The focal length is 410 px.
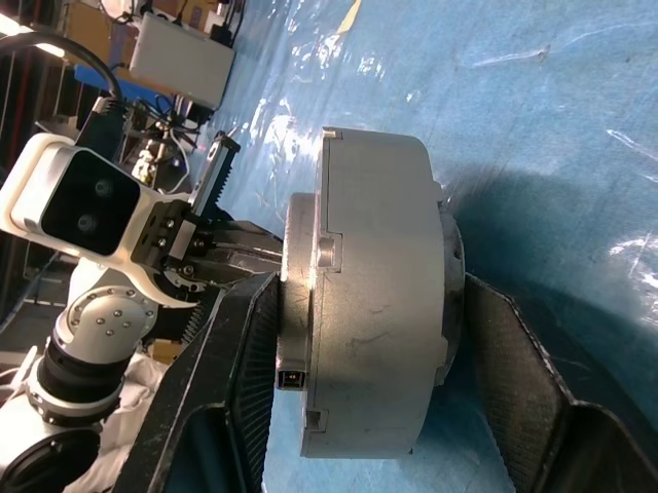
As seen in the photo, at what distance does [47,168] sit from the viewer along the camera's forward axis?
16.4 cm

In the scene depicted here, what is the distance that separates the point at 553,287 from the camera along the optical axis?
98mm

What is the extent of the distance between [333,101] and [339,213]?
19.7 cm

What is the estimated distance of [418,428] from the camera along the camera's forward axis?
0.091 m

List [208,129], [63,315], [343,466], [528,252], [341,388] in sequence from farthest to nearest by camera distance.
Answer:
[208,129], [63,315], [343,466], [528,252], [341,388]

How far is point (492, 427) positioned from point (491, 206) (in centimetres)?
6.4

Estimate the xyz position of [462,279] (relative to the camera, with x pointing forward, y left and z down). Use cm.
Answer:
(9.9, -3.4, 0.7)

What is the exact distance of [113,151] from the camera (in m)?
0.185

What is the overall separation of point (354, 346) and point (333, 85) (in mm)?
231

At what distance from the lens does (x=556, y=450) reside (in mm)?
62

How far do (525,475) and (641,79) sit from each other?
0.090 m

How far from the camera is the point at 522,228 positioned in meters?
0.110

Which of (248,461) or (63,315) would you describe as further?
(63,315)

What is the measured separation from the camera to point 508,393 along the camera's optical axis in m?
0.076

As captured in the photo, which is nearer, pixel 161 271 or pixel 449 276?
pixel 449 276

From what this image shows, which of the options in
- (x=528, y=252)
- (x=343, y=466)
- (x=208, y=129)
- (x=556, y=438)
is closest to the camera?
(x=556, y=438)

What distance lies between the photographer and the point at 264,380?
0.082 m

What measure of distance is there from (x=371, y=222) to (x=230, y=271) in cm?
10.4

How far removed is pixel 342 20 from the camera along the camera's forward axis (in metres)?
0.288

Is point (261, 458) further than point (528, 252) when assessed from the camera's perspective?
No

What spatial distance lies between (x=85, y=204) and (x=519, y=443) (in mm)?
180

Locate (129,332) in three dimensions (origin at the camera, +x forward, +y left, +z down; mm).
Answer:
(285, 137, 58)

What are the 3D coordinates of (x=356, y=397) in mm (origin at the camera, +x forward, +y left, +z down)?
(86, -7, 31)
